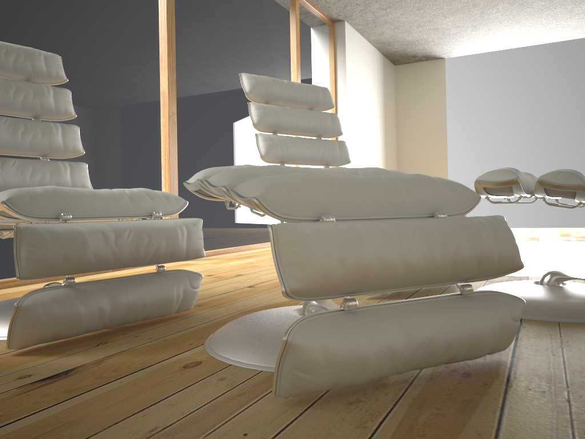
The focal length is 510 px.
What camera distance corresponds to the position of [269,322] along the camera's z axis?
1.19 m

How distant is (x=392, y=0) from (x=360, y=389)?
5036 millimetres

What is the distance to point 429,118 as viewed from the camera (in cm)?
741

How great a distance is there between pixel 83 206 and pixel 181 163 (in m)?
2.06

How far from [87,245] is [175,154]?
2106 mm

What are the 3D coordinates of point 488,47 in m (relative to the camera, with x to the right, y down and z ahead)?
(2.64, -2.12, 6.83)

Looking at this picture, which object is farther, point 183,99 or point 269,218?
point 269,218

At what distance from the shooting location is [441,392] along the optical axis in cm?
88

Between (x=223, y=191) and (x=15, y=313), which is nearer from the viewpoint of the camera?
(x=223, y=191)

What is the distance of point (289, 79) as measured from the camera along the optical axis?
189 inches

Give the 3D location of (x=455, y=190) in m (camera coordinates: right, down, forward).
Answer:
(0.36, -0.03, 1.12)

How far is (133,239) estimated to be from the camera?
1333mm

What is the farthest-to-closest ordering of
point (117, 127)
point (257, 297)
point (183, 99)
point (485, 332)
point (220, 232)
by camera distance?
point (220, 232)
point (183, 99)
point (117, 127)
point (257, 297)
point (485, 332)

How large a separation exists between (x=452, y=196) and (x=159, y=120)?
243cm

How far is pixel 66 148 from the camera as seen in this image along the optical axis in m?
1.90

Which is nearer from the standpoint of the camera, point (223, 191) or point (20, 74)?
point (223, 191)

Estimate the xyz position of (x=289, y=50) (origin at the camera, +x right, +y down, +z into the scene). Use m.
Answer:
(-0.03, -1.46, 4.81)

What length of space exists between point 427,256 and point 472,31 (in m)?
6.07

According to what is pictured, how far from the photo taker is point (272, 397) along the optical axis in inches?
34.3

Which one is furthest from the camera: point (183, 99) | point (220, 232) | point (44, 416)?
point (220, 232)

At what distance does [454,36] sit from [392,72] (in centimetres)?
127

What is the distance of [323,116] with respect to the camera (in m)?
2.53

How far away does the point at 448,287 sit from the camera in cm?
201
